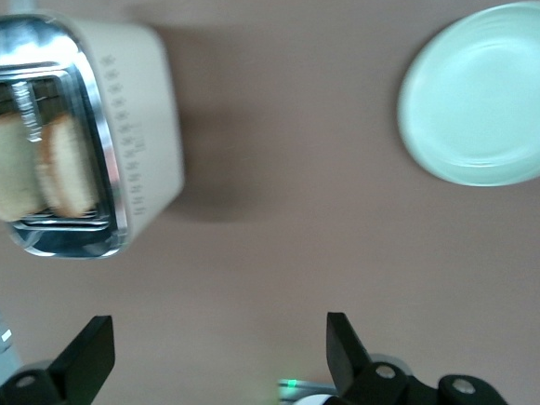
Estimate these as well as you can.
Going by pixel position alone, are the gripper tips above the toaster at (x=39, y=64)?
no
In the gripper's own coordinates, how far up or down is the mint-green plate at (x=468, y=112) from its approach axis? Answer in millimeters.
125 millimeters up
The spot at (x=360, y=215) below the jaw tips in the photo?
no
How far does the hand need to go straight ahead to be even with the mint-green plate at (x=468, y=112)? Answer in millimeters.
269 millimeters
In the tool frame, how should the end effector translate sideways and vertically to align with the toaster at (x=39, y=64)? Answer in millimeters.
173 millimeters left / 155 millimeters up
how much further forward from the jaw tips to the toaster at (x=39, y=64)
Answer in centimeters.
16.7 centimeters
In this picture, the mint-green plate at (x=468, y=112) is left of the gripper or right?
right
